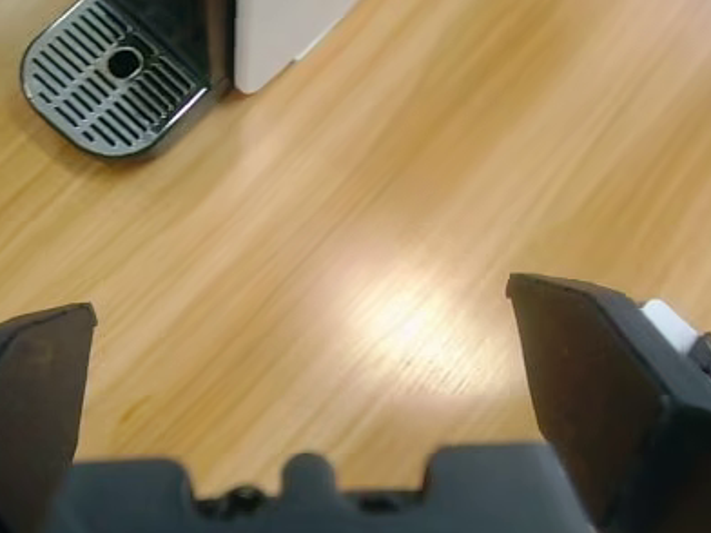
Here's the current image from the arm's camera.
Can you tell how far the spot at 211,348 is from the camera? 29.5 centimeters
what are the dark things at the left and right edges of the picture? gripper fingers
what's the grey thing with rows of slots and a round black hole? a drip tray
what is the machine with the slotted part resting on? it's resting on a light wooden table.
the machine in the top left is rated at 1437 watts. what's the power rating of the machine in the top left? it's rated at 1437 watts.
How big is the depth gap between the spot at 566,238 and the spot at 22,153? 7.8 centimeters
